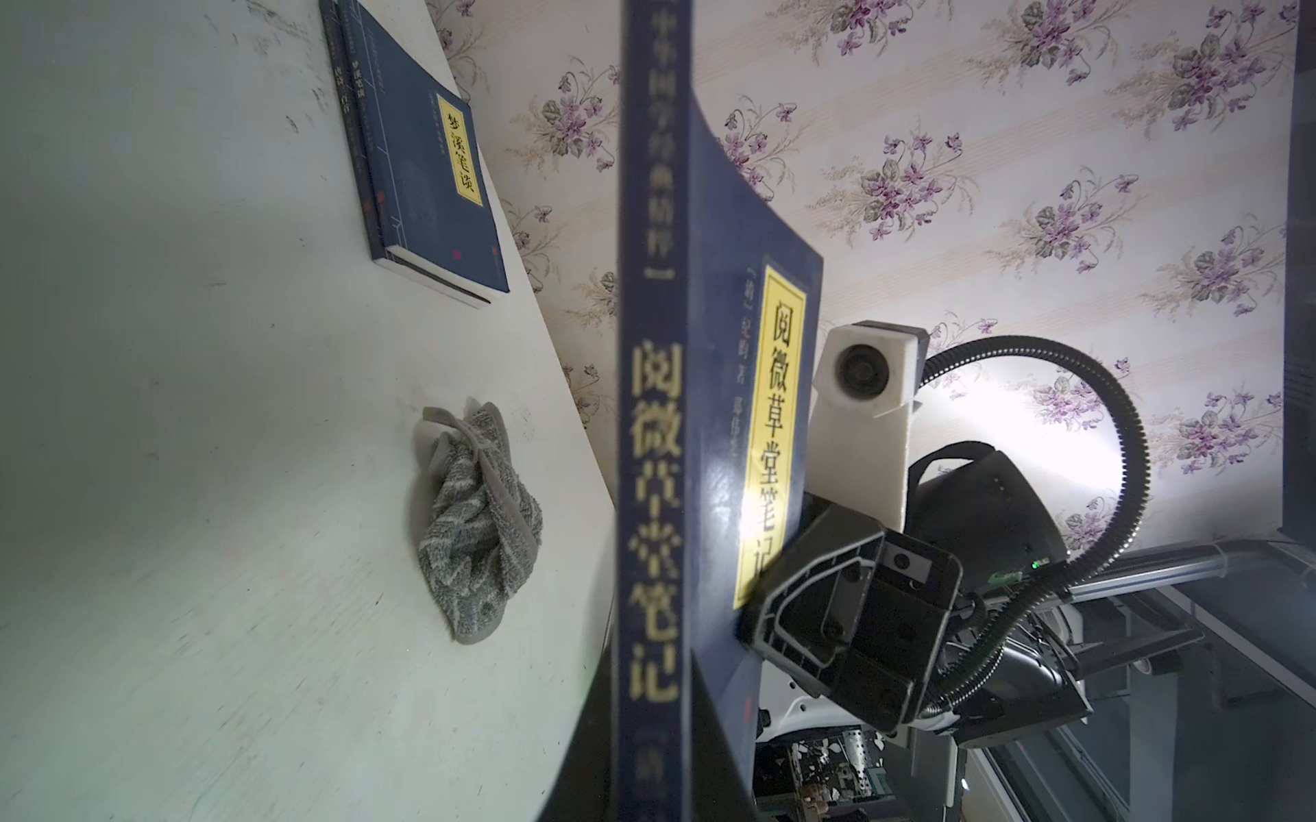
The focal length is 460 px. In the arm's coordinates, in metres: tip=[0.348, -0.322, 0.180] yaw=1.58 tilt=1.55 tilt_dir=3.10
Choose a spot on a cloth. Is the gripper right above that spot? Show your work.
Cloth: pixel (477, 520)
Where the gripper would land: (38, 805)
Offset right in the image ≈ 0.074 m
Offset up in the image ≈ 0.165 m
Image right, in the arm's axes = (cos(yaw), sin(yaw)) = (cos(1.58), sin(1.58)) = (-0.009, 1.000)
Image up, in the arm's axes = (-sin(yaw), cos(yaw)) = (-1.000, -0.009)
Move = offset right × image right + offset up × image up = 0.074 × (-0.009, 1.000) + 0.165 × (-1.000, -0.009) = (-0.166, 0.073) m
New position = tip + move = (0.348, -0.322) + (-0.166, 0.073) = (0.182, -0.249) m
Length of the move = √((-0.166)² + 0.073²) = 0.181 m
Lined up (within 0.02 m)? 0.181 ≥ 0.02, so no
